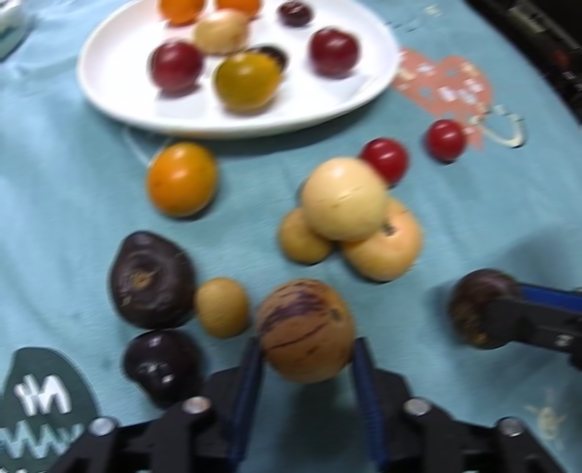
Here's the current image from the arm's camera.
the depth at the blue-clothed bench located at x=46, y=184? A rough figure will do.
7 in.

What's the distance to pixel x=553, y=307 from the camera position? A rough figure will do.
4 in.

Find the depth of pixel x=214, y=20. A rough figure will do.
8 in.

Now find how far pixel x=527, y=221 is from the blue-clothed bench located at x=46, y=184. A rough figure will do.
14 in.

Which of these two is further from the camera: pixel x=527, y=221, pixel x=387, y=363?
Pixel x=527, y=221.

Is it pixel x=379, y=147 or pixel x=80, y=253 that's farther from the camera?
Pixel x=379, y=147.

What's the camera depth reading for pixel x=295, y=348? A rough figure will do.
4 in.

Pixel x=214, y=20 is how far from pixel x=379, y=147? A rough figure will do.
6 in.

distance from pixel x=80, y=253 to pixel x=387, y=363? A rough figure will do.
7 in.

